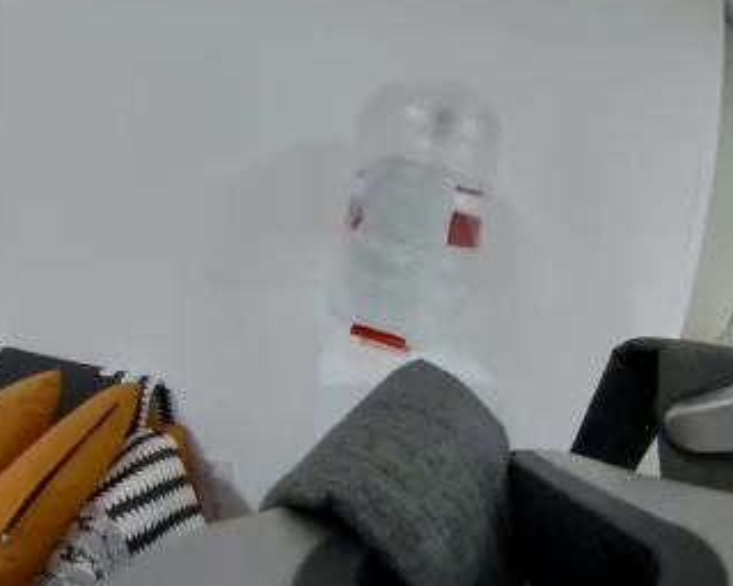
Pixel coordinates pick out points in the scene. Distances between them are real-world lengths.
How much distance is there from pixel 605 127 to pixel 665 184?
316 millimetres

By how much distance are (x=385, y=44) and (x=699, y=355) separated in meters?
0.853

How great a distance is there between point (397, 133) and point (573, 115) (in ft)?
1.966

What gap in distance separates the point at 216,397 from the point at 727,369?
94.3 centimetres

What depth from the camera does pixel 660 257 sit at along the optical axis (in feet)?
2.814

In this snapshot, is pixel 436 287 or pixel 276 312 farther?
pixel 276 312

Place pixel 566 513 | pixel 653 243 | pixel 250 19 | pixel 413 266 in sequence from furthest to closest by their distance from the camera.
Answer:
pixel 653 243, pixel 250 19, pixel 413 266, pixel 566 513

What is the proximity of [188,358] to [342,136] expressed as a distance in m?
0.616

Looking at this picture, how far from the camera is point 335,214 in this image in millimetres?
782

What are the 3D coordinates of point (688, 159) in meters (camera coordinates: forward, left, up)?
(0.791, -1.058, 0.478)

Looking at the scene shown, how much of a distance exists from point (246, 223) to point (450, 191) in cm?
47.0

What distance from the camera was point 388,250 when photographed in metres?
0.542

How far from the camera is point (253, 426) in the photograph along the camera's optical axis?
87.0 centimetres

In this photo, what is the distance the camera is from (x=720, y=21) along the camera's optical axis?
66.7 centimetres

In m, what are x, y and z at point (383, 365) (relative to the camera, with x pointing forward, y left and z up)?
(0.576, -0.026, -0.120)

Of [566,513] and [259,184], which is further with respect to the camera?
[259,184]

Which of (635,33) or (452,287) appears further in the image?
(635,33)

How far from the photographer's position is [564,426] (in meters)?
0.950

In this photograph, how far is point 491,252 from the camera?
81.9cm

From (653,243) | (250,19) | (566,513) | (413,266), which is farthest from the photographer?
(653,243)

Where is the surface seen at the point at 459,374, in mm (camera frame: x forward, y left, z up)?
(573, -154, -142)

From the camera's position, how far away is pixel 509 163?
2.544 ft

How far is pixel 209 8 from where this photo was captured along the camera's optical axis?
0.669m
